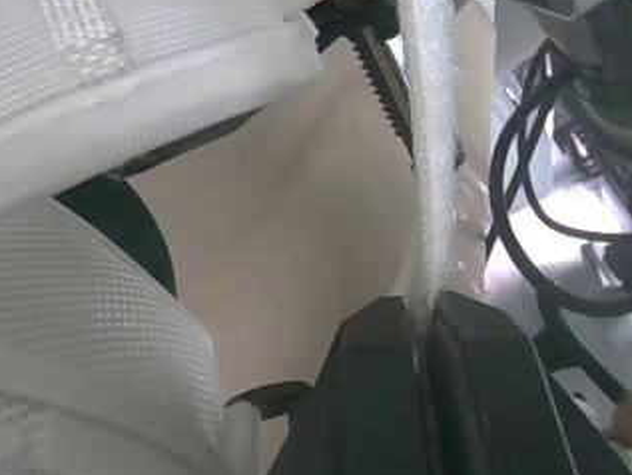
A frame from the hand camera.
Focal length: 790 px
Of the point at 343,138 and the point at 200,58, which has the smaller depth?
=> point at 200,58
depth check: the point at 148,394 vs the point at 523,398, which is farther
=> point at 148,394
distance from camera to the point at 118,364 in millimetres? Roughly is fine. Leave out the unit.
=> 97
What's the distance to the point at 38,326 from the camera position in millimetres? Roughly is fine. Leave out the unit.
=> 91
Q: distance between the point at 118,364 and the point at 200,58 in millimetres? Roughly is fine. Leave out the unit.
=> 38
What's the z-distance of the point at 72,50 from the camera in millimetres? Roughly is fine. Leave out the unit.
=> 78
